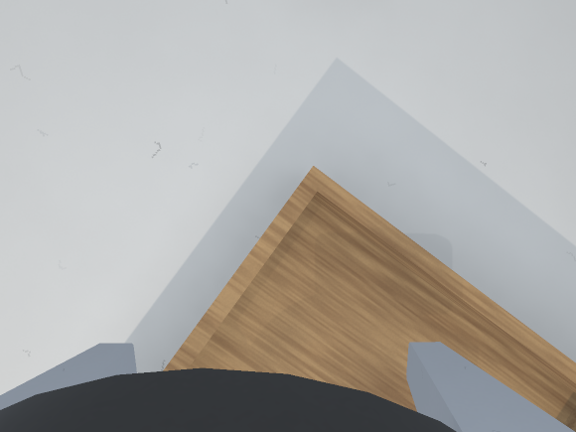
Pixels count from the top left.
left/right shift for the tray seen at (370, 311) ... Right: 39 mm
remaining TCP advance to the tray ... 81 mm
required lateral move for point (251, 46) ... Left
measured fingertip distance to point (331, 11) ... 165 mm
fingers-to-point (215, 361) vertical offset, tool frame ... Down: 44 mm
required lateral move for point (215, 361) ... Left
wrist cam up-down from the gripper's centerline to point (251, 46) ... Up: 94 mm
